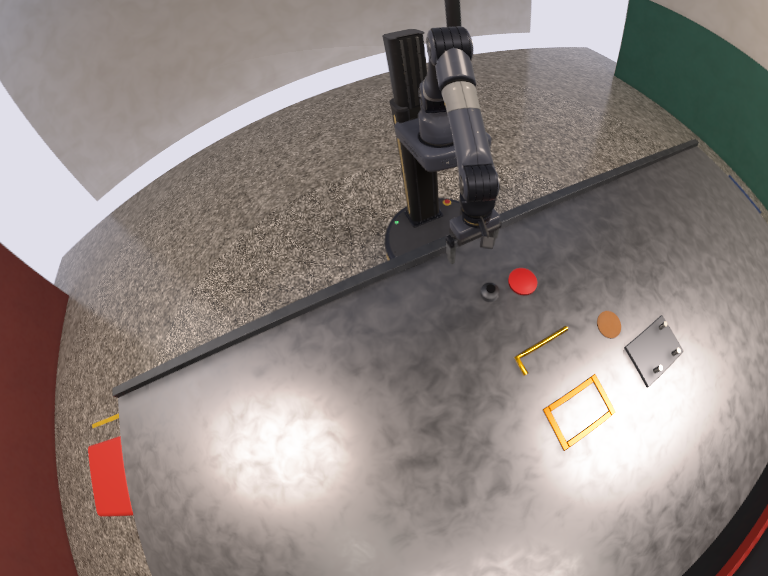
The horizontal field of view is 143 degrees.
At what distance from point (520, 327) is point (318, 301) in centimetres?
56.2

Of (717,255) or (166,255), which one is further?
(166,255)

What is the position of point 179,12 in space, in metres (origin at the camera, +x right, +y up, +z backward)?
(-2.640, 3.557, -2.190)

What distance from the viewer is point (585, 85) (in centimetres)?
280.4

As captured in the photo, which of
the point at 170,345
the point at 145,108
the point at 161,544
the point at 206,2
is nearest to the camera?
the point at 161,544

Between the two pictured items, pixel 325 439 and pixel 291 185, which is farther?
pixel 291 185

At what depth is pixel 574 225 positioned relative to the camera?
2.899 ft

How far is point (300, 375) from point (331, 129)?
2743 mm

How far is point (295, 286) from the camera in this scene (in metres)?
1.924

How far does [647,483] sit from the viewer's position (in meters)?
0.474

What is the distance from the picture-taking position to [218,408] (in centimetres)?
77.6

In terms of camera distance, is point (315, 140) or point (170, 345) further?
point (315, 140)

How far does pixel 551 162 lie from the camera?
2135 mm

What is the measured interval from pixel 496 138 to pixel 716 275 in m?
2.124

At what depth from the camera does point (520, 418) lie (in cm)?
64.8

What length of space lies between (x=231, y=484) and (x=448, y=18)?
5.171 ft

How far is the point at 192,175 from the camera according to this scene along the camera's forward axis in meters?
2.965

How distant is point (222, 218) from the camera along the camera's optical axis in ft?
7.940

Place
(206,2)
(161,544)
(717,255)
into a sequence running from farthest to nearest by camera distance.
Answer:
(206,2), (717,255), (161,544)

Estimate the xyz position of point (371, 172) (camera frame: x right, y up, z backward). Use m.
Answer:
(-0.100, 0.923, -2.348)

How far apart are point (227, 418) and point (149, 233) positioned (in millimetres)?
2928

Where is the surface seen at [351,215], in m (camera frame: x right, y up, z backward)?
(-0.231, 0.515, -2.144)

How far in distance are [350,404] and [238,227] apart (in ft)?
6.842
